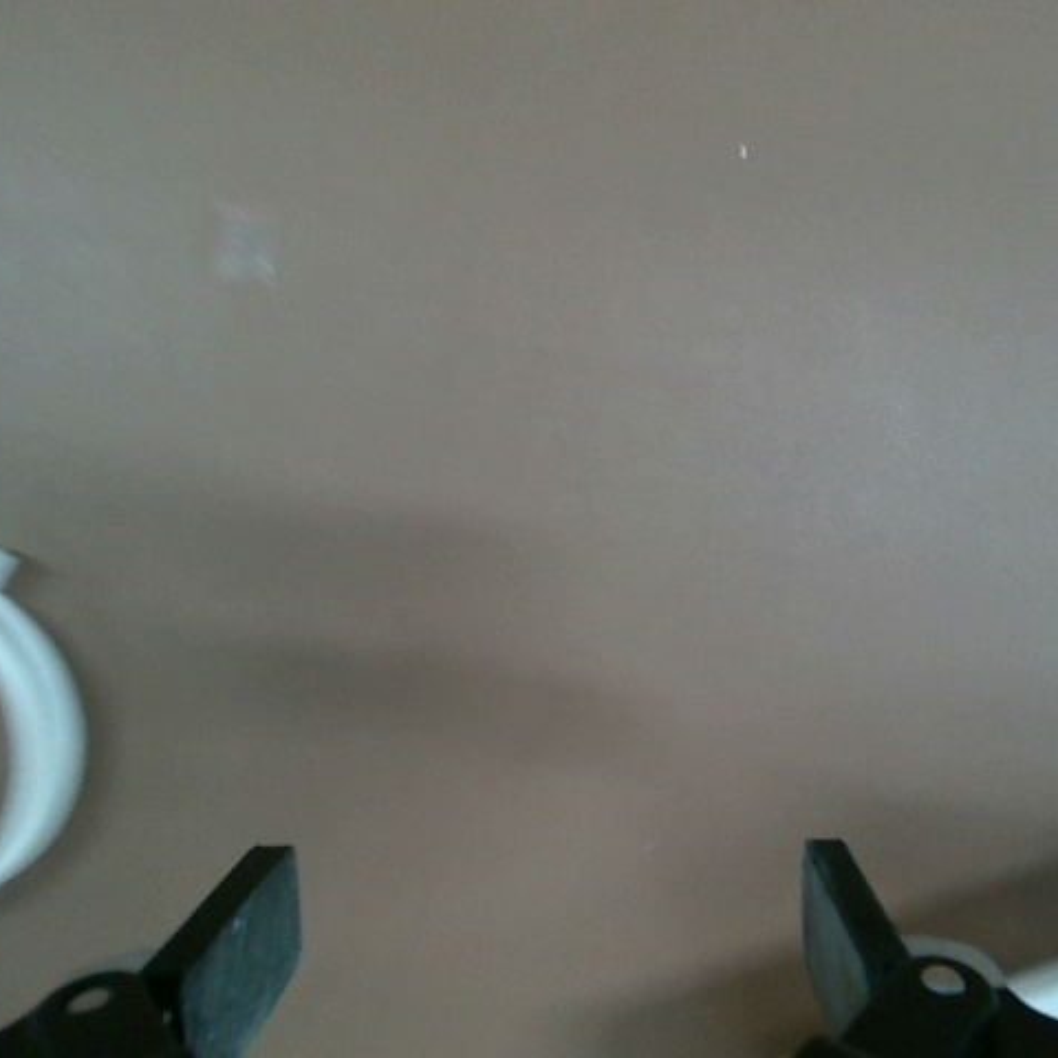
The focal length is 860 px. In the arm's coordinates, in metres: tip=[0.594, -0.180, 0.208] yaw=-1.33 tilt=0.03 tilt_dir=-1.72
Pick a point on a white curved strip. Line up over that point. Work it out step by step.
White curved strip: pixel (18, 750)
Going straight down, the gripper lands at: (572, 632)
Error right in the image ≈ -0.246 m
Error up in the image ≈ -0.048 m
Image right, in the arm's axes = (cos(yaw), sin(yaw)) = (cos(-1.33), sin(-1.33)) = (0.238, -0.971)
Image up, in the arm's axes = (-sin(yaw), cos(yaw)) = (0.971, 0.238)
Move = error right * image right + error up * image up = -0.246 * (0.238, -0.971) + (-0.048) * (0.971, 0.238) = (-0.105, 0.227) m
Target = tip + move = (0.594, -0.180) + (-0.105, 0.227) = (0.489, 0.047) m
Distance to move = sqrt((-0.105)^2 + 0.227^2) = 0.250 m
Lined up before moving (within 0.02 m)? 0.250 >= 0.02, so no
